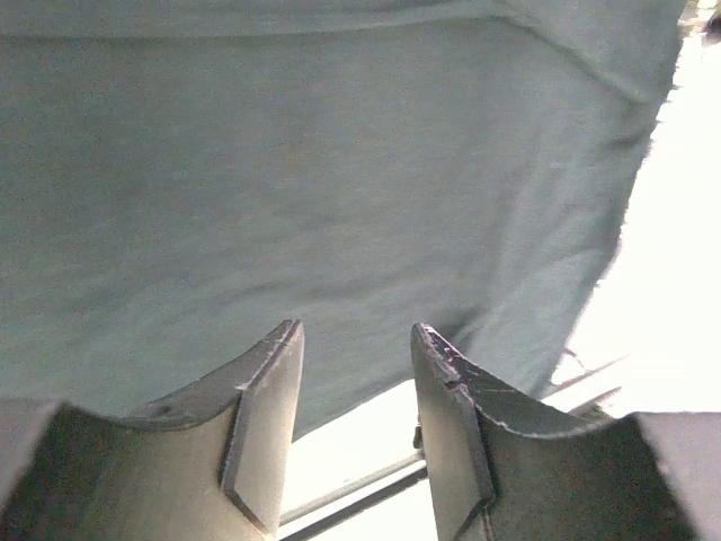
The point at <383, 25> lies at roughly 22.9 centimeters from the camera.
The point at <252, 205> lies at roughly 22.1 centimeters from the camera.
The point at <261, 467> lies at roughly 9.5 centimeters from the camera.
